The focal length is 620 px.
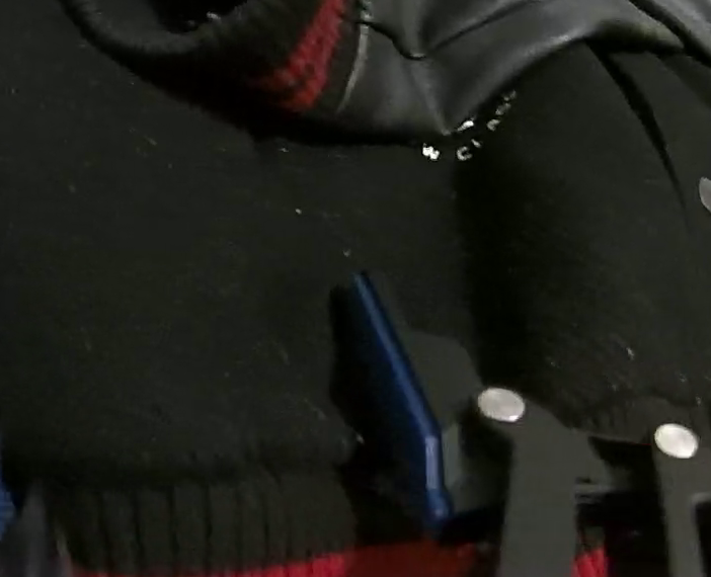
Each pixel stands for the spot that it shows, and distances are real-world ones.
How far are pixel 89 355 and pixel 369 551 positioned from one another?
0.050 meters

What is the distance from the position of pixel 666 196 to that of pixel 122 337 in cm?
16.1

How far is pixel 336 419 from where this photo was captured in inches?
3.77

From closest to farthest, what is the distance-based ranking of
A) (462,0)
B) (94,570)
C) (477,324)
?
(94,570)
(477,324)
(462,0)

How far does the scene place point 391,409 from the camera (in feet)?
0.304

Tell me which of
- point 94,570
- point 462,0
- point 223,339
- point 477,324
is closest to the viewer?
point 94,570

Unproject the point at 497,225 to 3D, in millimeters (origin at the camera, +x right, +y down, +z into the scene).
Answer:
(37, -15, 158)

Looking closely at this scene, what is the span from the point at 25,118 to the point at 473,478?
84 millimetres

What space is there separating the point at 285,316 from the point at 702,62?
0.286 m

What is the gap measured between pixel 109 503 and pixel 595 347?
0.102 m

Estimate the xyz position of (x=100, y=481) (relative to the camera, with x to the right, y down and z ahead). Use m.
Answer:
(-0.030, 0.026, 0.072)

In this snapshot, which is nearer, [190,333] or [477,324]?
[190,333]

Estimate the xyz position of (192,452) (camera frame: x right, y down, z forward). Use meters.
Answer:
(-0.020, 0.022, 0.077)

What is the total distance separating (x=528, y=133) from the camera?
0.570 feet

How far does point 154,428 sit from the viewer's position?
76mm

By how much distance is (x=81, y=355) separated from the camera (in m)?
0.078

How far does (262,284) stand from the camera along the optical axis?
0.103m

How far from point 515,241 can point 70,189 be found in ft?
0.348

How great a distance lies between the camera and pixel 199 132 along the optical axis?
108 millimetres

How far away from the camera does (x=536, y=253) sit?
0.148 m

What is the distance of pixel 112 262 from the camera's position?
0.280 ft

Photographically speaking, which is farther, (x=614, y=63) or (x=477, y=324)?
(x=614, y=63)

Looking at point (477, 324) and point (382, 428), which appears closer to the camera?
point (382, 428)
